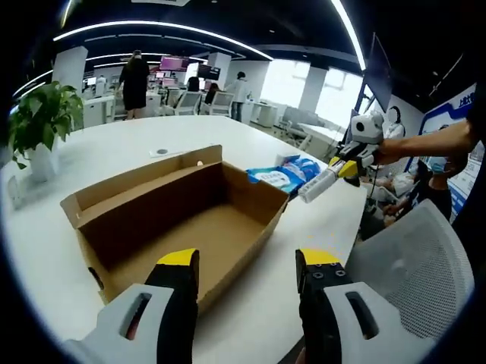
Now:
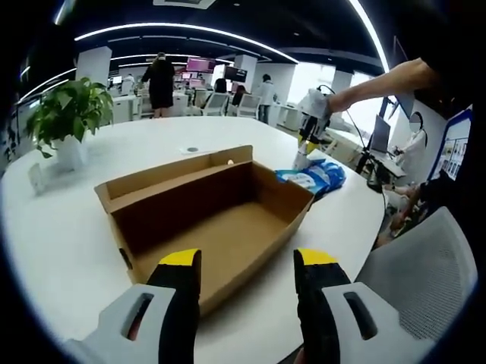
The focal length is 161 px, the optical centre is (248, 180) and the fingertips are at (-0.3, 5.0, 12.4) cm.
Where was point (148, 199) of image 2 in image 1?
[117, 209]
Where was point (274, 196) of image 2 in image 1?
[247, 198]
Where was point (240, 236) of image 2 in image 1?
[214, 242]
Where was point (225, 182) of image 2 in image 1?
[195, 185]
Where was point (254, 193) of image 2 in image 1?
[226, 195]
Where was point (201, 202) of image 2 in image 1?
[170, 209]
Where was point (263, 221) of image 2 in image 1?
[238, 224]
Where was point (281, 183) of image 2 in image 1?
[252, 183]
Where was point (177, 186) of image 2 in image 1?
[146, 193]
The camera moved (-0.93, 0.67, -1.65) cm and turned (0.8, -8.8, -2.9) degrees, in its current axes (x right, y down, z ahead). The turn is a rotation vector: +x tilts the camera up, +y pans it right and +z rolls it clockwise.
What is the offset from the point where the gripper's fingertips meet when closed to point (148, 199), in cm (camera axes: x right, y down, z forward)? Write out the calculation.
Same point in image 1: (117, 209)
Lens distortion: too large to triangulate
Estimated depth ≈ 19.4 cm
Right of the camera ≈ -14.2 cm
Down from the camera ≈ 2.7 cm
From the fingertips = (right, down, depth) - fingertips = (-14.2, 2.7, 19.4) - (-0.3, 5.0, 12.4) = (-13.9, -2.3, 7.0) cm
Between the fingers? no
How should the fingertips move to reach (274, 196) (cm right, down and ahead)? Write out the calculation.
Same point in image 1: (247, 198)
Lens distortion: small
Without the rotation = (247, 198) rotated by (-0.8, 8.8, 2.9) degrees = (271, 201)
Shift in y = 201 - 196 = 5 px, too small to triangulate
Estimated depth ≈ 33.0 cm
Right of the camera = (x - centre x) · depth / focal length = (274 - 248) · 33.0 / 161 = 5.3 cm
Down from the camera = (y - centre y) · depth / focal length = (196 - 180) · 33.0 / 161 = 3.3 cm
From the fingertips = (right, down, depth) - fingertips = (5.3, 3.3, 33.0) - (-0.3, 5.0, 12.4) = (5.6, -1.7, 20.6) cm
Between the fingers? no
